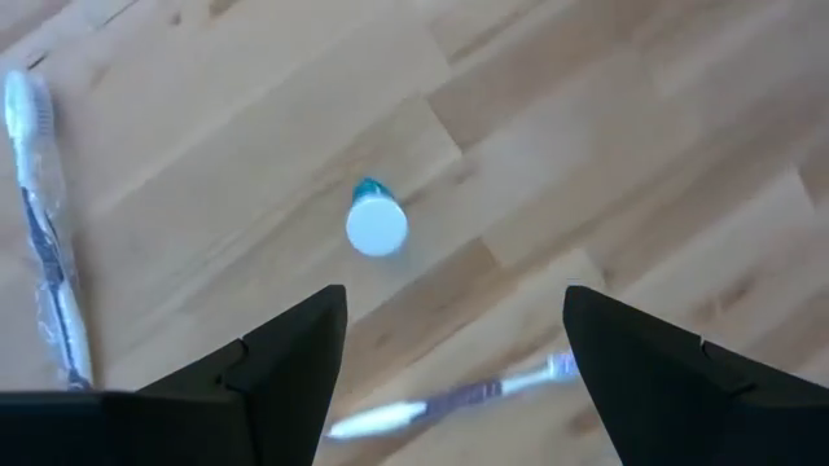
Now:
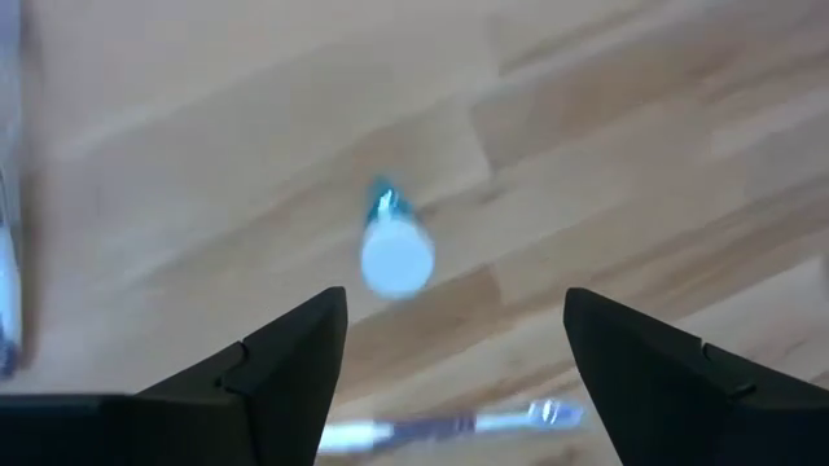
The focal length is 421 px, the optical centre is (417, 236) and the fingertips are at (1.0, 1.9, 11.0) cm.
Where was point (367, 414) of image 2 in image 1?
[399, 392]
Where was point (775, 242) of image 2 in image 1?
[746, 164]
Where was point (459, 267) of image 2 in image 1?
[452, 245]
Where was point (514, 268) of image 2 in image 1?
[504, 237]
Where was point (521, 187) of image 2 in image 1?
[490, 162]
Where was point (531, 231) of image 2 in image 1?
[510, 199]
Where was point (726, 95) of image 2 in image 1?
[654, 43]
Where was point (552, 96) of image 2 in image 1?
[499, 75]
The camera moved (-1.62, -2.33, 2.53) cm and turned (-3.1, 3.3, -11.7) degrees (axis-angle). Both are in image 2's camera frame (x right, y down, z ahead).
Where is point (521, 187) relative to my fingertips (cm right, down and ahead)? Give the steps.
Same point in image 1: (490, 162)
Lens distortion: small
With the camera's turn undone = (490, 162) rotated by (3.1, -3.3, 11.7) degrees = (482, 153)
Parallax in x = 482 - 521 = -39 px
Pixels from centre = 482 - 417 = 65 px
Depth = (focal length · move right - pixels from centre · move ahead) / parallax = (421 · (-1.62) - 65 · 2.53) / (-39) = (-682.02 - 164.45) / (-39) = -846.47 / (-39) = 21.7 cm
Right of the camera = (x - centre x) · depth / focal length = (521 - 417) · 21.7 / 421 = 5.4 cm
Down from the camera = (y - centre y) · depth / focal length = (187 - 236) · 21.7 / 421 = -2.5 cm
From the fingertips = (right, down, depth) - fingertips = (5.4, -2.5, 21.7) - (1.0, 1.9, 11.0) = (4.4, -4.4, 10.7) cm
Between the fingers? no
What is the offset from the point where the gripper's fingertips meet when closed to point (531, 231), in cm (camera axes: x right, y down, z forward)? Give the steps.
Same point in image 1: (510, 199)
Lens distortion: small
With the camera's turn undone = (510, 199) rotated by (3.1, -3.3, 11.7) degrees = (493, 194)
Parallax in x = 493 - 531 = -38 px
Pixels from centre = 493 - 417 = 76 px
Depth = (focal length · move right - pixels from centre · move ahead) / parallax = (421 · (-1.62) - 76 · 2.53) / (-38) = (-682.02 - 192.28) / (-38) = -874.3 / (-38) = 23.0 cm
Right of the camera = (x - centre x) · depth / focal length = (531 - 417) · 23.0 / 421 = 6.2 cm
Down from the camera = (y - centre y) · depth / focal length = (231 - 236) · 23.0 / 421 = -0.3 cm
From the fingertips = (right, down, depth) - fingertips = (6.2, -0.3, 23.0) - (1.0, 1.9, 11.0) = (5.2, -2.2, 12.0) cm
Between the fingers? no
